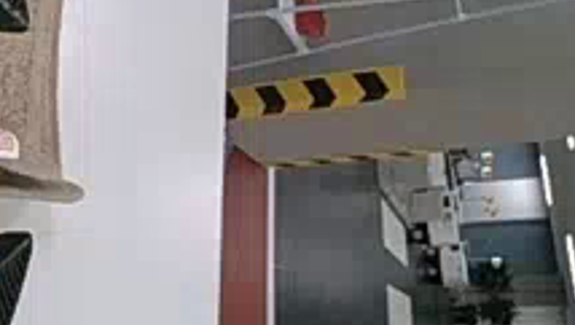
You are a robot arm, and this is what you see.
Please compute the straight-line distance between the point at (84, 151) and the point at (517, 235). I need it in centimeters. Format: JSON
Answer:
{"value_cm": 1375.4}
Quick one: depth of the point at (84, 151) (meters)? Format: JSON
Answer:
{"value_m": 0.297}
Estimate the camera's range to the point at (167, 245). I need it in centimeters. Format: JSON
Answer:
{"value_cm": 36.9}
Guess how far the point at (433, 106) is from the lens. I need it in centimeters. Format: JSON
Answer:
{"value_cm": 221.6}
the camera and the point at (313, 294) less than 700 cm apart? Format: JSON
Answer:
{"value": true}
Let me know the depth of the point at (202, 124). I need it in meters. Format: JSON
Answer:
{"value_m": 0.428}
